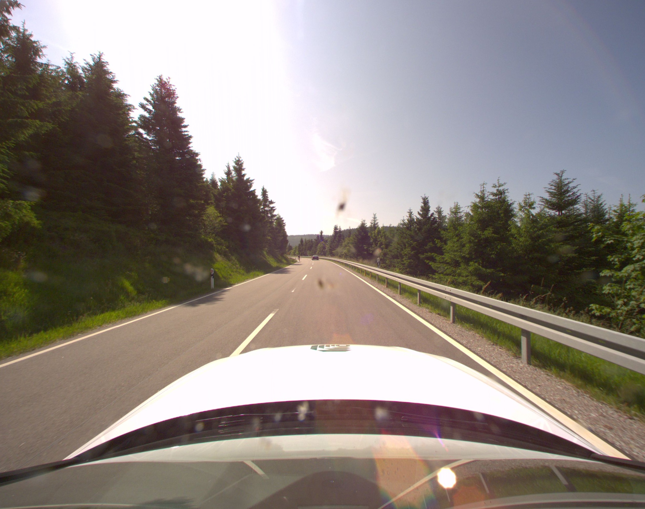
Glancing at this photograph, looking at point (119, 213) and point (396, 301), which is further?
point (119, 213)

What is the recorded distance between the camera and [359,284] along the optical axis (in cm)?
1214

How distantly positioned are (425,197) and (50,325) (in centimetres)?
2908

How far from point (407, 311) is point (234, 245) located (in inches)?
952

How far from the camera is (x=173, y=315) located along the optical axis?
6.78m

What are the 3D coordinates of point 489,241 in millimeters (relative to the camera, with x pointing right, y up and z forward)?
(9677, 706, 14401)

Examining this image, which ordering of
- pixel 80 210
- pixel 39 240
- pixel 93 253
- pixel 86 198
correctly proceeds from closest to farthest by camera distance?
pixel 39 240, pixel 93 253, pixel 80 210, pixel 86 198

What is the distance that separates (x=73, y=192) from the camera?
1327 centimetres

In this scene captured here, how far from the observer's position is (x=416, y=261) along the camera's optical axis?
1066 inches

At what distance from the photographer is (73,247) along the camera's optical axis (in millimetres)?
9559

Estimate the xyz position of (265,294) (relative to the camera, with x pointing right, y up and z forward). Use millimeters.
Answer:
(-2473, -1651, 9720)

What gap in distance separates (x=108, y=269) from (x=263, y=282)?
694 cm

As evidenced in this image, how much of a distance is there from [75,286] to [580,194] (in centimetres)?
2607

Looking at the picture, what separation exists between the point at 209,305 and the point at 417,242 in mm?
24088

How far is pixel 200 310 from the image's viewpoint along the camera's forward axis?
23.3 feet

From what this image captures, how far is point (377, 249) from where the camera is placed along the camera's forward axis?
47.9m

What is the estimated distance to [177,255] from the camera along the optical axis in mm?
15585

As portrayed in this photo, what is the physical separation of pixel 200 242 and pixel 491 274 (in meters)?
20.7

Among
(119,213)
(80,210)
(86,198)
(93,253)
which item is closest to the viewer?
(93,253)

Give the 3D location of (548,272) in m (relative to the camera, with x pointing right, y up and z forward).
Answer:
(13.25, -1.14, 14.47)

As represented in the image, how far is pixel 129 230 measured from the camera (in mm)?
13556

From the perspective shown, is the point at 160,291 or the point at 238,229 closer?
the point at 160,291
